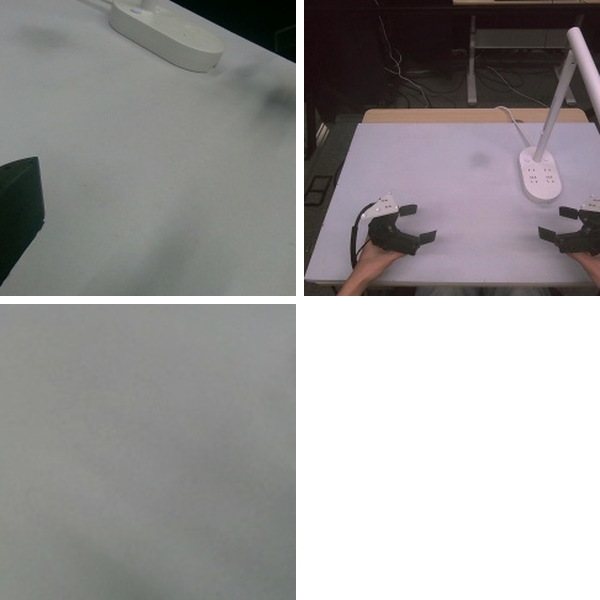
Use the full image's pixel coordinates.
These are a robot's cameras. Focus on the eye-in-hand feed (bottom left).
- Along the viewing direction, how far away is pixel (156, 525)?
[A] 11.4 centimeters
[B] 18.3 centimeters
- [B]
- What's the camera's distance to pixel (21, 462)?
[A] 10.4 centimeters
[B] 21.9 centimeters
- [B]
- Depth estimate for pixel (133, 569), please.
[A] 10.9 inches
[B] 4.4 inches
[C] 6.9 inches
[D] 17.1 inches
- [C]
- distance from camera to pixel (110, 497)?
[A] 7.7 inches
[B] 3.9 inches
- [A]
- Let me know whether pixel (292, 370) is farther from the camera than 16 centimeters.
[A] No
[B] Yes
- [B]
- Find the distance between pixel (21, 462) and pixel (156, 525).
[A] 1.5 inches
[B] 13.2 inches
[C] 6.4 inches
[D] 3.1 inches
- [D]
